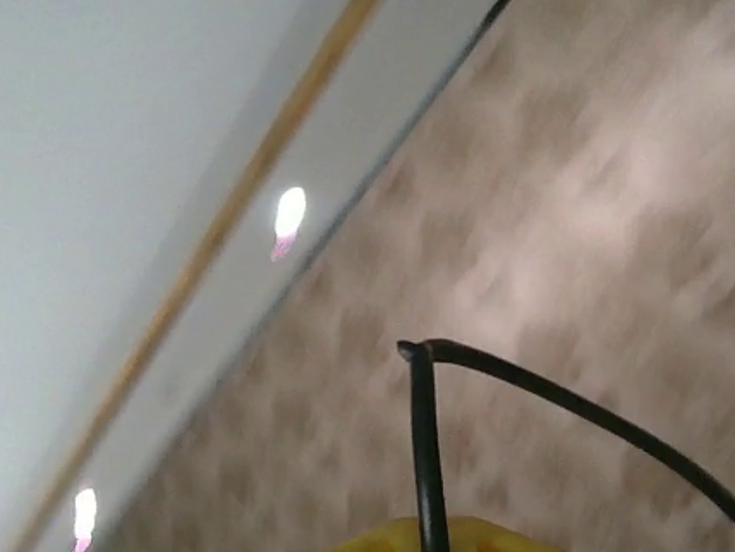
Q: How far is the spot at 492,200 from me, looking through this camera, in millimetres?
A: The depth is 578 millimetres.
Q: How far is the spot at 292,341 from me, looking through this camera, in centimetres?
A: It's about 73.7 centimetres away.
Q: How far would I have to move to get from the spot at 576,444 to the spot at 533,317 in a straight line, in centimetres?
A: It comes to 11.8 centimetres.
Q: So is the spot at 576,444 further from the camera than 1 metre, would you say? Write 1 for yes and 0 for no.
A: 0
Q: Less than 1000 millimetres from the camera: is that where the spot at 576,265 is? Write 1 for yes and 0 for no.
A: 1
